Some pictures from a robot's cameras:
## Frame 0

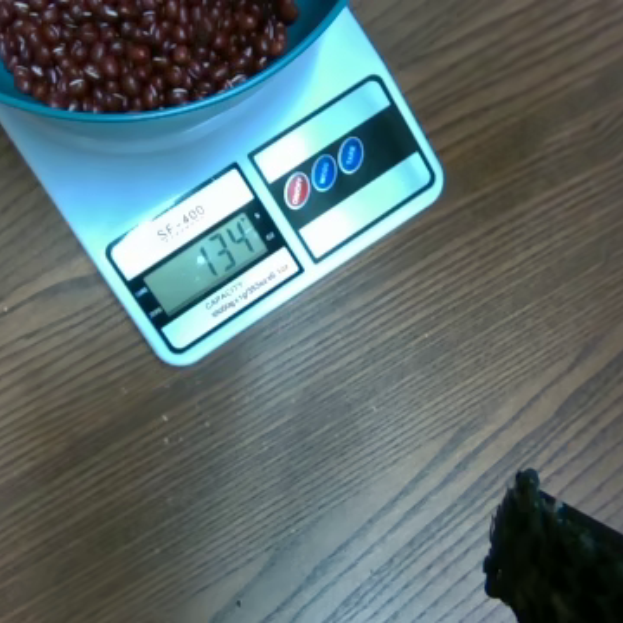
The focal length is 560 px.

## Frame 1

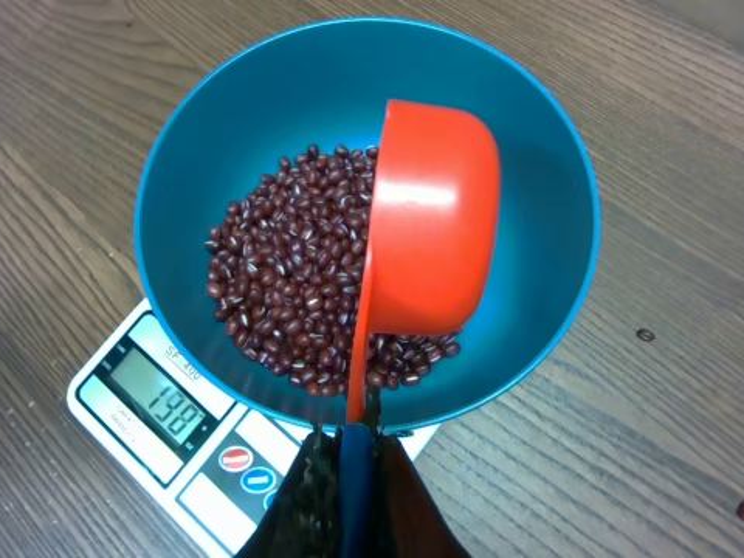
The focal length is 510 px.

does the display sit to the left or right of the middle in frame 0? left
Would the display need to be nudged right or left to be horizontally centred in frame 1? right
